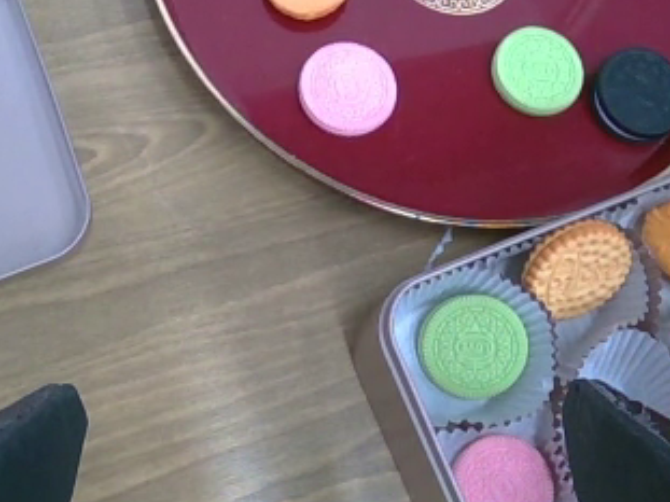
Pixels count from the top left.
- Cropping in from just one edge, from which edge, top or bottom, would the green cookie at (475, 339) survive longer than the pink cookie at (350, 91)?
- Top
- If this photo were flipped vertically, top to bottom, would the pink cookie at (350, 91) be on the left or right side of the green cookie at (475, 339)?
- Left
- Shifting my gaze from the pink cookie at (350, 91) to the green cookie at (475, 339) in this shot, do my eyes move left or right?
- Right
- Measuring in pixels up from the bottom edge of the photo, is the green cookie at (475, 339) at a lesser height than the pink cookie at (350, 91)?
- Yes
